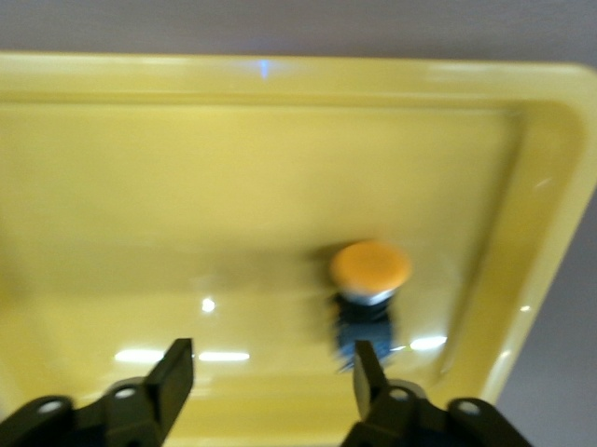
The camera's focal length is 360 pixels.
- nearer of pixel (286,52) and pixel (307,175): pixel (286,52)
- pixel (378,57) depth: 0.160 m
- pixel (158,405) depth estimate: 0.116 m
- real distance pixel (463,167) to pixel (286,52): 0.107 m
